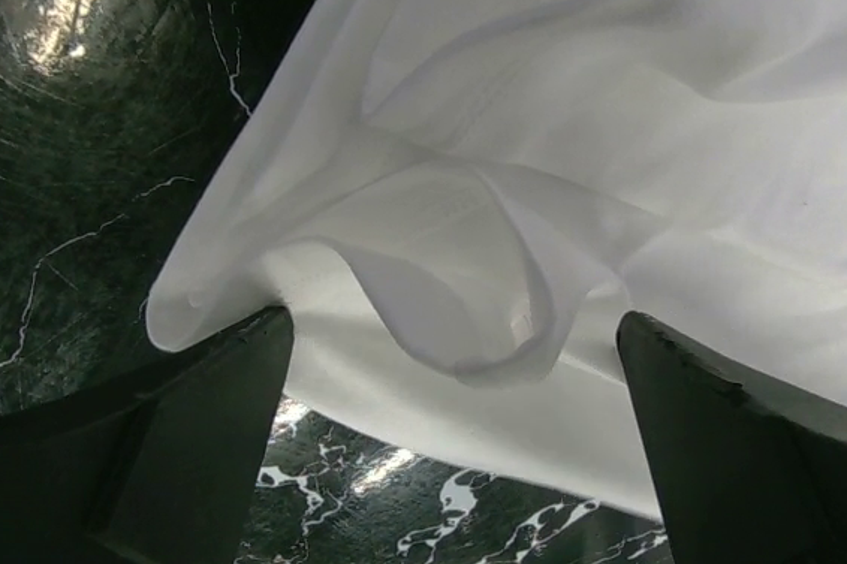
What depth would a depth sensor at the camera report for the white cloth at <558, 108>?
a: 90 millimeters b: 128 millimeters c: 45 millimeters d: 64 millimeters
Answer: b
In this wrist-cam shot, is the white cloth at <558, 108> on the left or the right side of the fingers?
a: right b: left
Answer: a
